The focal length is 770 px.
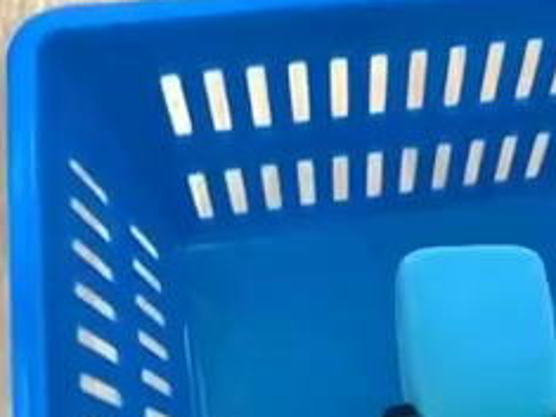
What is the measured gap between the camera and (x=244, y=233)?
164 mm

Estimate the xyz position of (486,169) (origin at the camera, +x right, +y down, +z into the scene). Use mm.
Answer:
(43, -8, 155)

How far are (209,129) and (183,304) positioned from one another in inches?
1.52

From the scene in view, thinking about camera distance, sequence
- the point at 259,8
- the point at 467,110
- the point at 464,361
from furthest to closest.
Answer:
1. the point at 467,110
2. the point at 259,8
3. the point at 464,361

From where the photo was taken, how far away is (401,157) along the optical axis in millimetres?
150

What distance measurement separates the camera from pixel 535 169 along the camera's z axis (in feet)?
0.511

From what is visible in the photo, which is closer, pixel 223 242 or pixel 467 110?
pixel 467 110

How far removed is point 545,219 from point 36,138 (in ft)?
0.337

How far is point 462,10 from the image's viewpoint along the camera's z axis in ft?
0.405

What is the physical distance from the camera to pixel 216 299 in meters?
0.159

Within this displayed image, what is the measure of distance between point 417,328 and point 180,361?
0.064 m

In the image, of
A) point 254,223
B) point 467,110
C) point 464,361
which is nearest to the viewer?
point 464,361

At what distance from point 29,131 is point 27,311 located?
0.026 metres

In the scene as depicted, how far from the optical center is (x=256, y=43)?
12.5 cm

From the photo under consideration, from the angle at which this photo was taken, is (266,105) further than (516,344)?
Yes

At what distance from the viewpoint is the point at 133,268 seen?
0.139 meters

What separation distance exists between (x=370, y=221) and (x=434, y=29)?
0.050 meters

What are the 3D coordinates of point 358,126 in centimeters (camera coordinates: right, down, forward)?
(1.5, -1.5, 14.2)

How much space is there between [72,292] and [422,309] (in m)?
0.049

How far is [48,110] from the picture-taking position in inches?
4.65

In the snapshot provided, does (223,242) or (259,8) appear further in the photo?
(223,242)

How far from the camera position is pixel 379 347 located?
152 millimetres

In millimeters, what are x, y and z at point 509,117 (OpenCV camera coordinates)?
(44, -17, 143)
